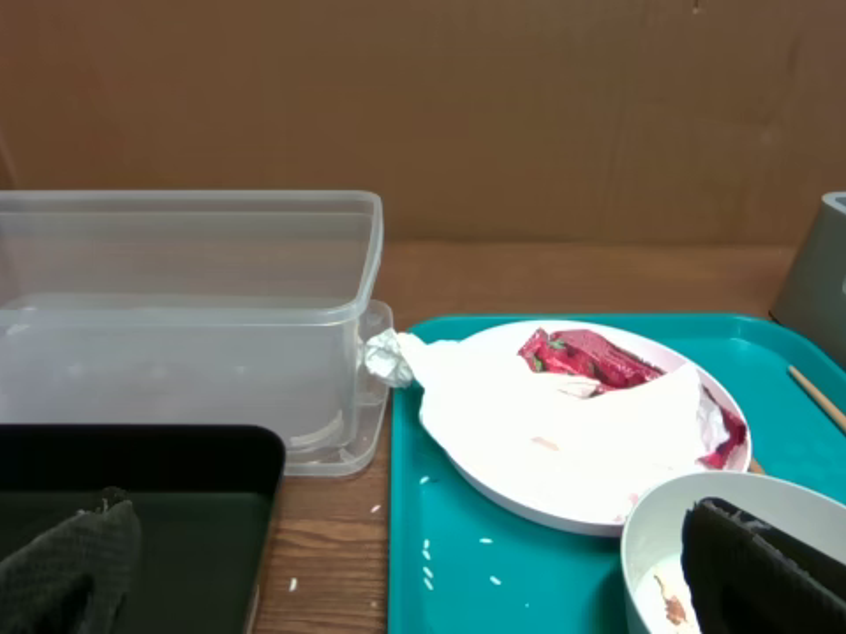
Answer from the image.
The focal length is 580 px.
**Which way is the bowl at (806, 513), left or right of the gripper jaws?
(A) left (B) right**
B

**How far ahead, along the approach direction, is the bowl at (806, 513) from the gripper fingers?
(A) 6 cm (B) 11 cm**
B

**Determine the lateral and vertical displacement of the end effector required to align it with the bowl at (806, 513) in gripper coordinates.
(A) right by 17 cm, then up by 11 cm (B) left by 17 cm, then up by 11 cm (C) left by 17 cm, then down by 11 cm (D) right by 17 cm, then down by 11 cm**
D

